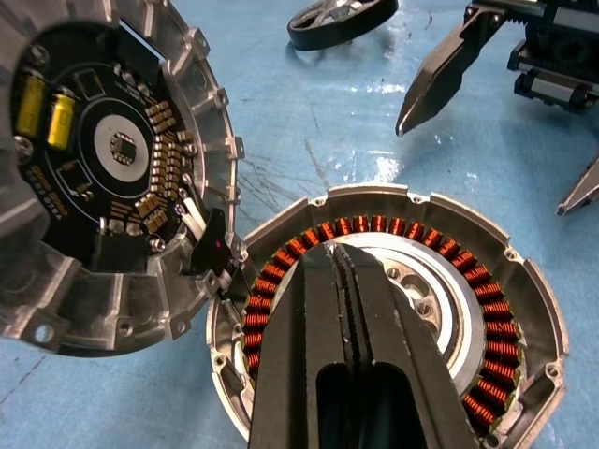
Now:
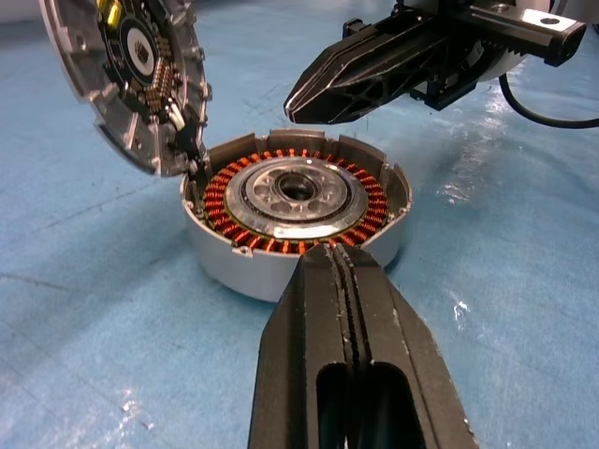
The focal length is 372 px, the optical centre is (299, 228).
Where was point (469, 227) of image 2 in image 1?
hidden
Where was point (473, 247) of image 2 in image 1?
hidden
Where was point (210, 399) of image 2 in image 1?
out of view
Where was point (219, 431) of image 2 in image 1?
out of view
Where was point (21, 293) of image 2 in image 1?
out of view
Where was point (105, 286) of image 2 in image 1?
out of view
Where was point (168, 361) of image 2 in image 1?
out of view
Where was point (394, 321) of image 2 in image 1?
on the gripper
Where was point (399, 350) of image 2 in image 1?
on the gripper
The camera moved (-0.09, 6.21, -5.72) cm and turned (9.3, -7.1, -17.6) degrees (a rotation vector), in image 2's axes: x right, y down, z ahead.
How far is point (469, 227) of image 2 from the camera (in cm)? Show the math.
In image 1: hidden, so can't triangulate
Estimated depth ≈ 18.8 cm
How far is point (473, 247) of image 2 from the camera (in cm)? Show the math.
In image 1: hidden, so can't triangulate
Estimated depth ≈ 17.6 cm
